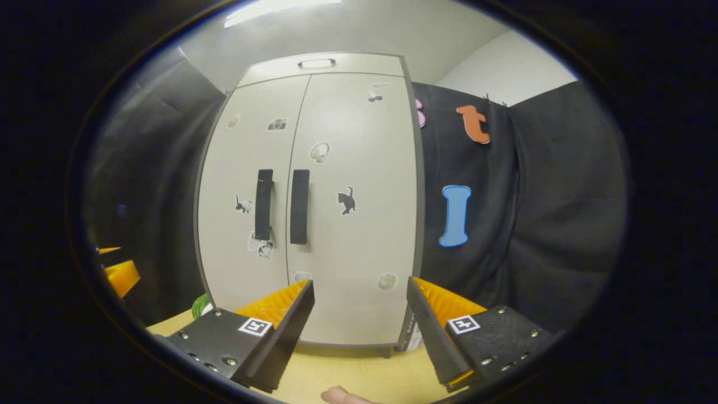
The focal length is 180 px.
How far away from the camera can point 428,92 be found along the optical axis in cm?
72.1

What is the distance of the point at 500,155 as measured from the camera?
0.69m

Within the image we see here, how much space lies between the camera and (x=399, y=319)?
1.113 ft

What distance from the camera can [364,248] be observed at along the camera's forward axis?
337 millimetres

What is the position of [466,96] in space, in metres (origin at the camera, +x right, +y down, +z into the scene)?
(0.609, -0.709, 0.705)

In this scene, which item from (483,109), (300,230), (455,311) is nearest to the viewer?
(455,311)

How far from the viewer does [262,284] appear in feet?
1.07

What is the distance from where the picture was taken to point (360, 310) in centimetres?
33.7

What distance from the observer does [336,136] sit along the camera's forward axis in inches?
13.46

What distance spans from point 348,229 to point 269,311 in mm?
254

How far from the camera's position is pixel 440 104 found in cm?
71.3

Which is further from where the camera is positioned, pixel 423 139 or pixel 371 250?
pixel 423 139

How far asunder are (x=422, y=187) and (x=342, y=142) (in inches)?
7.52

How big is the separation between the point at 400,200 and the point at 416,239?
9.5 centimetres

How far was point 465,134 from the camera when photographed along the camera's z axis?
2.325 ft

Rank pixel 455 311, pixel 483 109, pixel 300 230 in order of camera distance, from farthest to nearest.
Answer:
pixel 483 109, pixel 300 230, pixel 455 311

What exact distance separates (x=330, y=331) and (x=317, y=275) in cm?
18.8

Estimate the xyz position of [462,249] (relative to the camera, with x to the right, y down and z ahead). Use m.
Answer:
(0.490, 0.237, 0.740)

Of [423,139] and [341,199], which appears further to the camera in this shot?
[423,139]

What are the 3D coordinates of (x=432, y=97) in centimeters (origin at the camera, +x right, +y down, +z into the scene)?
(37.6, -63.8, 71.7)

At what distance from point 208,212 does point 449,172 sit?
35.15 inches

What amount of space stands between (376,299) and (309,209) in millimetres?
257
